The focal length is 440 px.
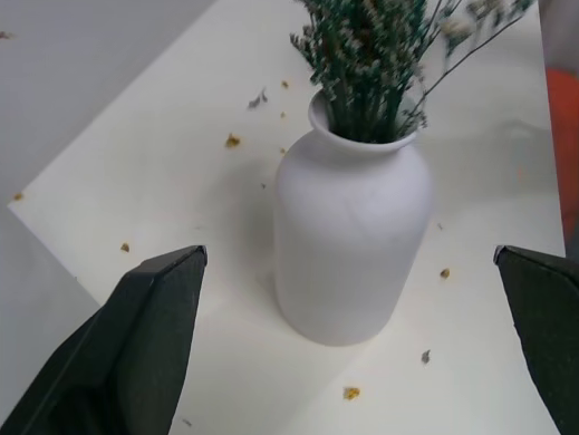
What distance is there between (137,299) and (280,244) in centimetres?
14.6

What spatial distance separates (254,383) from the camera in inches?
9.46

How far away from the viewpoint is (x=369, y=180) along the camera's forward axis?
17.7 centimetres

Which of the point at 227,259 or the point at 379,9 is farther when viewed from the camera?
the point at 227,259

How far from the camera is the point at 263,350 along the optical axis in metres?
0.252

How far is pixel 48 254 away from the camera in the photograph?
0.651 feet

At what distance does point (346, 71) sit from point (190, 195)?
0.198 m

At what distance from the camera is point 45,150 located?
1.184ft

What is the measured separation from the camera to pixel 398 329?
0.854ft

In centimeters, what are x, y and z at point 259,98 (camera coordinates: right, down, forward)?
(-2.7, -10.9, 40.7)

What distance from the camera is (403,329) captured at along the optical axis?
0.260m

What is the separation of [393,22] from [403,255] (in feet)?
0.336

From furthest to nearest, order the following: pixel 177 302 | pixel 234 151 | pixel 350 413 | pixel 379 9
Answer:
1. pixel 234 151
2. pixel 350 413
3. pixel 379 9
4. pixel 177 302

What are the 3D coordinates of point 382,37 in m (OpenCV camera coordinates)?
(0.031, -0.061, 0.148)

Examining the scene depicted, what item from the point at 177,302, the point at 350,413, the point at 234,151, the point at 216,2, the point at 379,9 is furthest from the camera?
the point at 216,2

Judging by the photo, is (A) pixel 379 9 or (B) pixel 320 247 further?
(B) pixel 320 247

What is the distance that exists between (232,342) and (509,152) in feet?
0.910

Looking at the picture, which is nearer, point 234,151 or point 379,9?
point 379,9

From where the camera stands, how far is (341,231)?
18.5 cm

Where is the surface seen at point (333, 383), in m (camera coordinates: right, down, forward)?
(0.024, 0.092, 0.240)

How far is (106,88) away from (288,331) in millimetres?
297

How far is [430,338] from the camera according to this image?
0.840 ft
